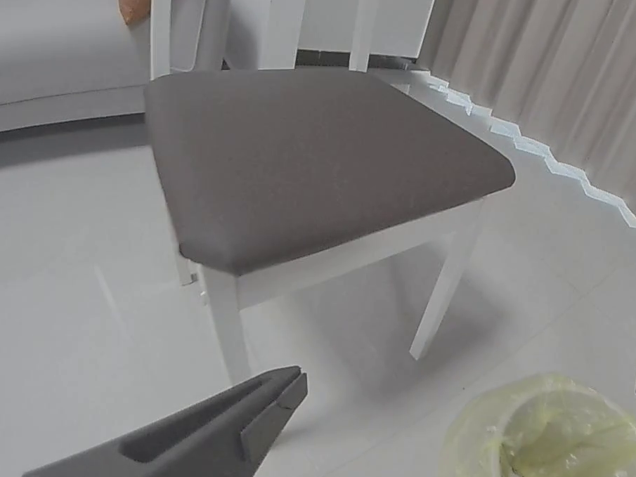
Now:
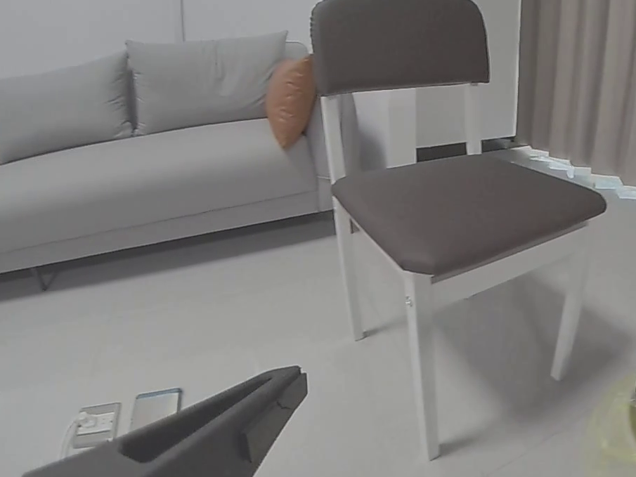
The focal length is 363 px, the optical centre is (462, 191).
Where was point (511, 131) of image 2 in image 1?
[414, 52]
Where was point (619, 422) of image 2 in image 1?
[485, 464]
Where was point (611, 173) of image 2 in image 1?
[512, 121]
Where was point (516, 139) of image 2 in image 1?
[418, 62]
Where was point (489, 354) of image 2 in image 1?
[340, 318]
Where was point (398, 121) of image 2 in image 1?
[281, 10]
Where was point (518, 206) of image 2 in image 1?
[392, 162]
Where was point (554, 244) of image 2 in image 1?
[434, 219]
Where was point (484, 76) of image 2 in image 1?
out of view
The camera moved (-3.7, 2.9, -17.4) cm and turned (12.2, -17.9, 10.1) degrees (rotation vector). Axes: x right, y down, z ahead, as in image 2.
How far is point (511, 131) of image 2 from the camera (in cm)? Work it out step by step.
In image 1: (414, 52)
Lens distortion: small
Corrected for the turn = (414, 52) rotated by (-12.2, 17.9, -10.1) degrees = (512, 135)
Shift in y = 135 − 131 = 4 px, too small to triangulate
Depth ≈ 259.4 cm
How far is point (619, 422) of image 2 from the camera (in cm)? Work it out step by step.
In image 1: (485, 464)
Lens distortion: too large to triangulate
Depth ≈ 40.6 cm
